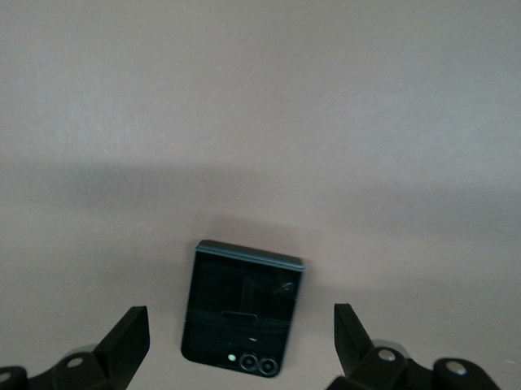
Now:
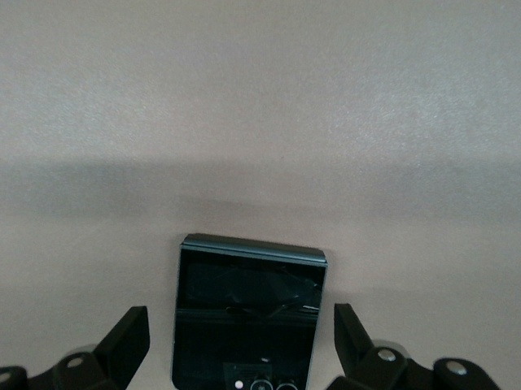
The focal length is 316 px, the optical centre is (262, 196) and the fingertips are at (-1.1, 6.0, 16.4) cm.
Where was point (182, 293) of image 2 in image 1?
[194, 285]
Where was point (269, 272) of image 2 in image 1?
[260, 273]
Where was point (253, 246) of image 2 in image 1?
[251, 253]
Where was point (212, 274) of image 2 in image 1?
[217, 271]
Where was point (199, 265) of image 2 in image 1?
[208, 264]
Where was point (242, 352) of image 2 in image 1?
[236, 332]
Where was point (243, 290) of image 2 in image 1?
[240, 285]
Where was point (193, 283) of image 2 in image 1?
[203, 278]
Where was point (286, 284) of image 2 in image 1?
[271, 283]
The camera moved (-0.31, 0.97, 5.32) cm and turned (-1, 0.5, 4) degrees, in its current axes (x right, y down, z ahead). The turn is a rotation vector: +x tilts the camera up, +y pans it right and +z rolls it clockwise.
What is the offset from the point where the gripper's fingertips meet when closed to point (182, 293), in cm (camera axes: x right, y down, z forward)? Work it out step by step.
In image 1: (194, 285)
Lens distortion: small
Without the rotation = (194, 285) rotated by (1, -0.5, -4) degrees = (198, 284)
Disparity in x = 198 - 182 = 16 px
Pixels from centre = 198 - 262 = -64 px
Depth = (focal length × move right - pixels from centre × move ahead) / disparity = (316 × (-0.31) - (-64) × 5.32) / 16 = (-97.96 - (-340.48)) / 16 = 242.52 / 16 = 15.2 cm
Right of the camera = (x - centre x) × depth / focal length = (182 - 262) × 15.2 / 316 = -3.8 cm
Down from the camera = (y - centre y) × depth / focal length = (293 - 196) × 15.2 / 316 = 4.7 cm
From the fingertips = (right, down, depth) - fingertips = (-3.8, 4.7, 15.2) - (-1.1, 6.0, 16.4) = (-2.7, -1.3, -1.2) cm
Between the fingers? maybe
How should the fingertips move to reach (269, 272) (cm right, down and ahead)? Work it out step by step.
In image 1: (260, 273)
Lens distortion: small
Without the rotation = (260, 273) rotated by (1, -0.5, -4) degrees = (262, 267)
Disparity in x = 262 - 269 = -7 px, too small to triangulate
Estimated depth ≈ 15.4 cm
Right of the camera = (x - centre x) × depth / focal length = (269 - 262) × 15.4 / 316 = 0.3 cm
Down from the camera = (y - centre y) × depth / focal length = (272 - 196) × 15.4 / 316 = 3.7 cm
From the fingertips = (right, down, depth) - fingertips = (0.3, 3.7, 15.4) - (-1.1, 6.0, 16.4) = (1.4, -2.3, -1.0) cm
Between the fingers? no
